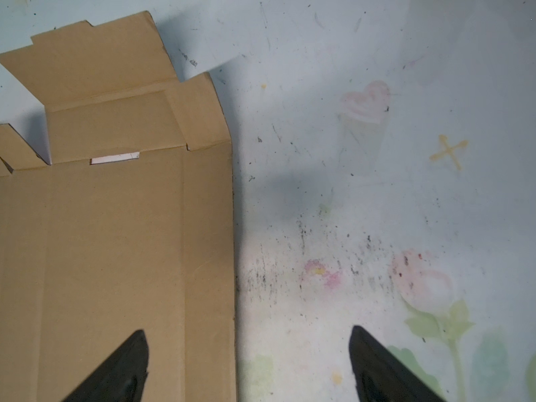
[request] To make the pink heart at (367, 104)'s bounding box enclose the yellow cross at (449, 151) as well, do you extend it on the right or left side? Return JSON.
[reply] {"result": "right"}
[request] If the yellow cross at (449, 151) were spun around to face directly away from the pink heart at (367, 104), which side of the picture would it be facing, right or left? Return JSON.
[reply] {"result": "right"}
